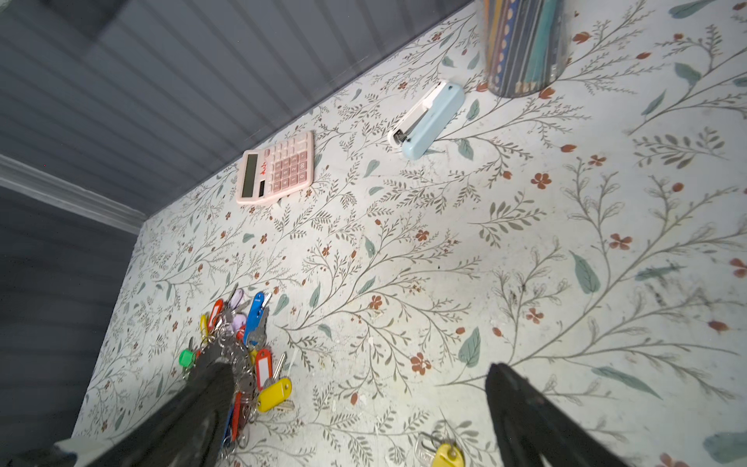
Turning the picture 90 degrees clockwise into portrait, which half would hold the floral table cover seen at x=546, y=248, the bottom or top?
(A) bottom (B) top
A

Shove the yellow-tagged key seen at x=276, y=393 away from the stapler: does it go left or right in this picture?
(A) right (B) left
B

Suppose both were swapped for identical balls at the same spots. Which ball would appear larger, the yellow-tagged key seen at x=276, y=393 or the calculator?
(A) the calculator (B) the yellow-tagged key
B

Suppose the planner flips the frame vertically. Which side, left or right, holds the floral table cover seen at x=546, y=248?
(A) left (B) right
B

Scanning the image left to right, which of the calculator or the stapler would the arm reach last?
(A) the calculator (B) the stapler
B

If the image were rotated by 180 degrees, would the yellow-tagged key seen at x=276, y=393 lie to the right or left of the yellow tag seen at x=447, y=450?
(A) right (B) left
A

